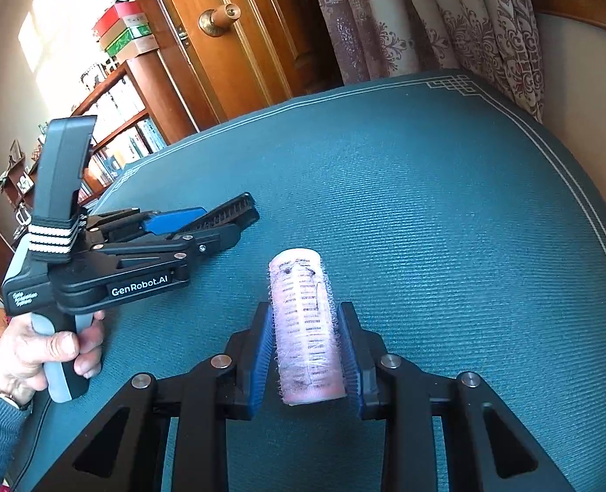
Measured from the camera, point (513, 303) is ten centimetres away.
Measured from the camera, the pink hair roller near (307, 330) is ten centimetres away.
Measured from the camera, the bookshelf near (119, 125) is one hundred seven centimetres away.
